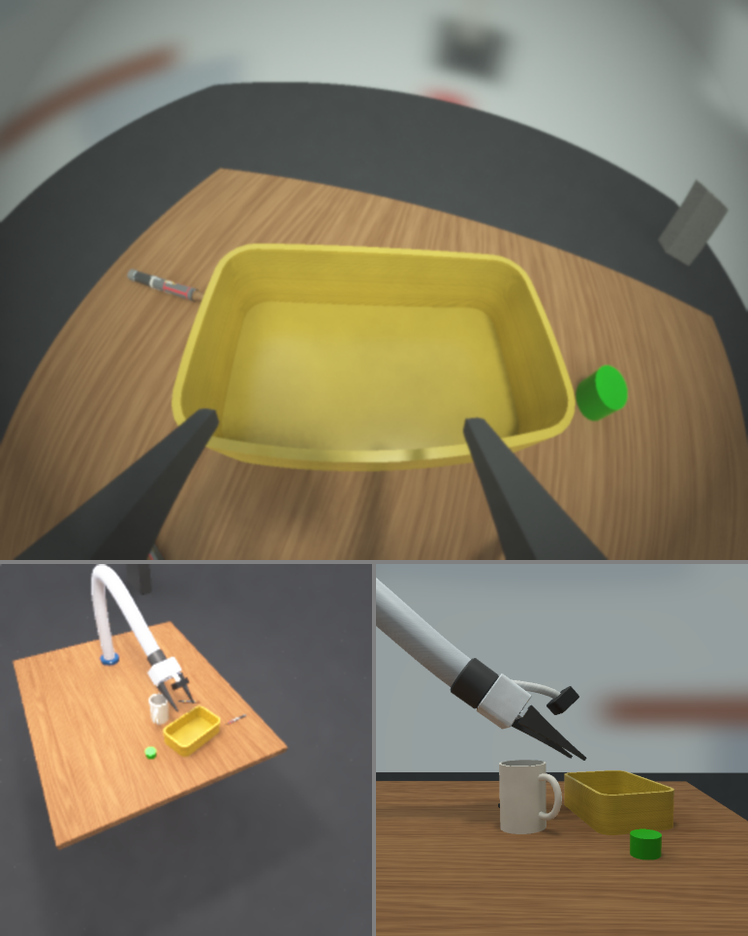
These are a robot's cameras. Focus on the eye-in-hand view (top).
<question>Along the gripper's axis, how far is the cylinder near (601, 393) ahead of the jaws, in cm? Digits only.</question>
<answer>6.6</answer>
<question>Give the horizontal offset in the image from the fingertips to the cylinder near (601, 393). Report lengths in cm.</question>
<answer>right by 17.3</answer>
